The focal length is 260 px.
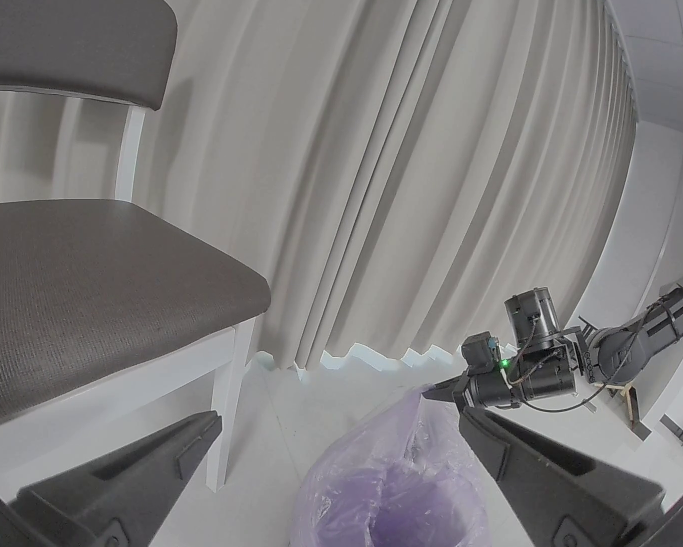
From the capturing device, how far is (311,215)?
645mm

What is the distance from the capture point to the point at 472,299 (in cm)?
113.0

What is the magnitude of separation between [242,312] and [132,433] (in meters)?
0.487

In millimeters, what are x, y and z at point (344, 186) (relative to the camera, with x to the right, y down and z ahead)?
(7, -204, 598)

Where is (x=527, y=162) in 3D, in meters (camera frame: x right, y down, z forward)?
(0.818, -0.494, 0.954)

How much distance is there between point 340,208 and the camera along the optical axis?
0.619m

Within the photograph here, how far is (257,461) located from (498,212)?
1128 mm

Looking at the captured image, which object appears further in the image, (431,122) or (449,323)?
(449,323)

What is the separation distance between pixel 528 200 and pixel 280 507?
147.2 cm

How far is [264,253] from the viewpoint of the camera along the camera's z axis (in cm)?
59.3

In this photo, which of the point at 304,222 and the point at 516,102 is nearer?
the point at 304,222

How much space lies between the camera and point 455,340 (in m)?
1.192

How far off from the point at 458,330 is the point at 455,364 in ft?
0.577

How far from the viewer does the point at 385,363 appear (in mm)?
1018

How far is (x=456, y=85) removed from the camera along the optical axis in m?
0.652

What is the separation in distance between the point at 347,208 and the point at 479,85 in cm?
65.7

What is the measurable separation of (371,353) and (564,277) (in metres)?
1.694

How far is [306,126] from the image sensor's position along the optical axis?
1.682 feet

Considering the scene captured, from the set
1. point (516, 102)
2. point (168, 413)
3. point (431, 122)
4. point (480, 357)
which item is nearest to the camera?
point (480, 357)

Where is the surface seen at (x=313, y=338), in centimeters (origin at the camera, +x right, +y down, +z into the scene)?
(-8.0, 18.9, 73.7)

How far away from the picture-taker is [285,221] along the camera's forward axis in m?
0.619

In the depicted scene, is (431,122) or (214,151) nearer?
(214,151)

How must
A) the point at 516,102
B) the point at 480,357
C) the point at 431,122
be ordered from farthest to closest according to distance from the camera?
the point at 516,102 > the point at 431,122 > the point at 480,357
